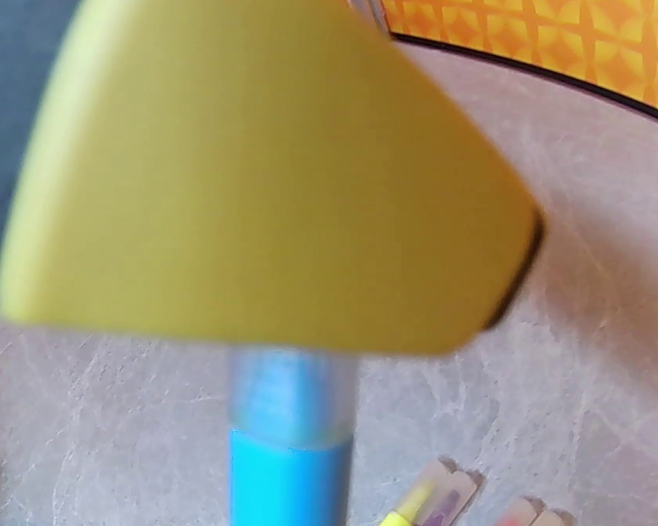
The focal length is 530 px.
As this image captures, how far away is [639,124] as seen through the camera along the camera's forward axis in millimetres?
434

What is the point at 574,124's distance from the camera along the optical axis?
45.7cm

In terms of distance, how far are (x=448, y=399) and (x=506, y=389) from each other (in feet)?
0.117

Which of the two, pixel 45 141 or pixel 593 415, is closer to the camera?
pixel 45 141

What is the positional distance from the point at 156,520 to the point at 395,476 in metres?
0.151

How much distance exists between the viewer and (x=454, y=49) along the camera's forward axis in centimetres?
65.3

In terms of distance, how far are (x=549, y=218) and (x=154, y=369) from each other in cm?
32.3

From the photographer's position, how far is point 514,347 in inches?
12.19

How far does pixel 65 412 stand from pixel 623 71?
633mm

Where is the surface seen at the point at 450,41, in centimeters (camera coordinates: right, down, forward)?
(17.2, -30.8, 66.5)

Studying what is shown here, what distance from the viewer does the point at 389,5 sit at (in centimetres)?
71.2

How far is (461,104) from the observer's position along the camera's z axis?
0.529 meters

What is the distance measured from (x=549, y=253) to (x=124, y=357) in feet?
1.109

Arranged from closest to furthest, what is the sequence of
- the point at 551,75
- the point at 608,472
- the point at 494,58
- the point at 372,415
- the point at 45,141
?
the point at 45,141 → the point at 608,472 → the point at 372,415 → the point at 551,75 → the point at 494,58

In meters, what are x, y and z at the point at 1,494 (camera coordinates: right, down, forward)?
(-0.262, 0.180, 0.333)

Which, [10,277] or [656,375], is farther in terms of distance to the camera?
[656,375]

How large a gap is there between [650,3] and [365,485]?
49.5 cm

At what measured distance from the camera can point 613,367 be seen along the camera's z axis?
0.912 ft

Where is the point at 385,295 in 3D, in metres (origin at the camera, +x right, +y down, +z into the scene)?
(0.004, 0.002, 0.038)

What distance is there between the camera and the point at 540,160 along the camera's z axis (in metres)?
0.429

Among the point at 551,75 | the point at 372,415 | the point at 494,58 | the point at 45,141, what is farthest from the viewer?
the point at 494,58

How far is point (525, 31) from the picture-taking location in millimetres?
548

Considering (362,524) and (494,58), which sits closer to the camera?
(362,524)
